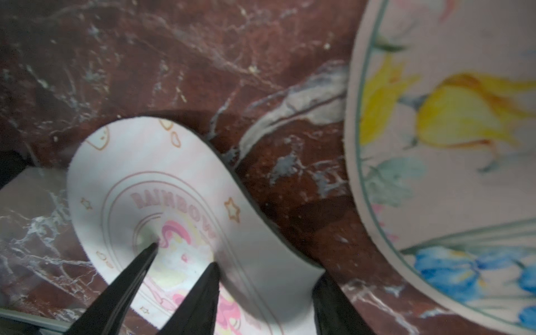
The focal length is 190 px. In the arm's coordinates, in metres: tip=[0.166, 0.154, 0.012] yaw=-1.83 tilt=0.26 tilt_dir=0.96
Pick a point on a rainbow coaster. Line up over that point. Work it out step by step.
Rainbow coaster: pixel (162, 174)
Going straight down, the gripper lands at: (267, 259)
Offset right in the picture: about -0.050 m
Offset up in the picture: about 0.045 m
Picture right, in the arm's axes = (cos(yaw), sin(yaw)) = (cos(-1.83), sin(-1.83)) = (-0.256, -0.967)
Picture up, in the arm's axes = (-sin(yaw), cos(yaw)) = (0.967, -0.256)
Move = offset right * picture right + offset up * picture up = -0.050 * (-0.256, -0.967) + 0.045 * (0.967, -0.256) = (0.056, 0.037) m
Target = tip + move = (0.166, 0.154) + (0.056, 0.037) = (0.222, 0.191) m
Distance to move = sqrt(0.056^2 + 0.037^2) = 0.067 m
Lined up already (within 0.02 m)? 0.067 >= 0.02, so no
